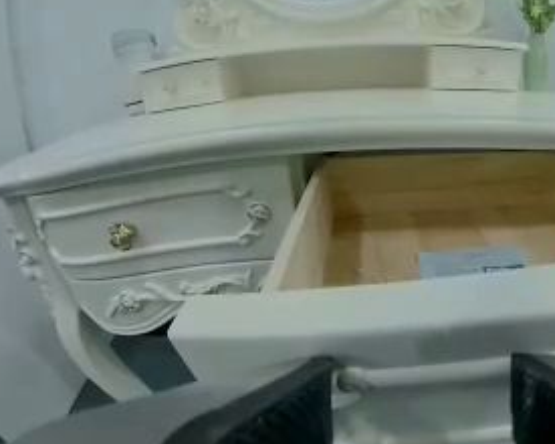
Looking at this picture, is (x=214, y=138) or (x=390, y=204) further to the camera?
(x=390, y=204)

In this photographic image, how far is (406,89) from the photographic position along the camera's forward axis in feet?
1.503

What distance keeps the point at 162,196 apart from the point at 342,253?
200 mm

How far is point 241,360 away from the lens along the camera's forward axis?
0.128 m

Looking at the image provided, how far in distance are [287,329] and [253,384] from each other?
0.028 metres

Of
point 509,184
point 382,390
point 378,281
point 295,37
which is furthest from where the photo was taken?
point 295,37

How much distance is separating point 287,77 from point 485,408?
62.2cm

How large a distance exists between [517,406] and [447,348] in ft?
0.114

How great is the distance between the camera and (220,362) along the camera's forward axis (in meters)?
0.132

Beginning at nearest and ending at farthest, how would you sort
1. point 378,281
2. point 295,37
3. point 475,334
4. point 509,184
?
point 475,334 → point 378,281 → point 509,184 → point 295,37

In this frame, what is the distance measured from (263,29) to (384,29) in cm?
24.7

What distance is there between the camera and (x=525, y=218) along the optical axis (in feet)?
0.922

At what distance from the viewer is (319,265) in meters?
0.280

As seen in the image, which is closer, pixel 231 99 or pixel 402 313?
pixel 402 313

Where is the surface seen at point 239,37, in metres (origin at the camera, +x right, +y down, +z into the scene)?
(-0.104, -0.372, 0.608)

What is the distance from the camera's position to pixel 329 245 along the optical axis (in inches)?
13.07

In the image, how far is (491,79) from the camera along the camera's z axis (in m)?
0.403

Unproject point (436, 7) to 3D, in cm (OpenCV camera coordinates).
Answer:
(27.2, -43.7, 46.3)

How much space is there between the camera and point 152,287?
40.9 cm

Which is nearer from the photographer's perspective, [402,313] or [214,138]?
[402,313]

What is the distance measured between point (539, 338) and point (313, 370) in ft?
0.279

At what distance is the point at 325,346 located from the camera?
11.2 centimetres

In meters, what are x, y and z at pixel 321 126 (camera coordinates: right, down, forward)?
(0.035, -0.083, 0.261)
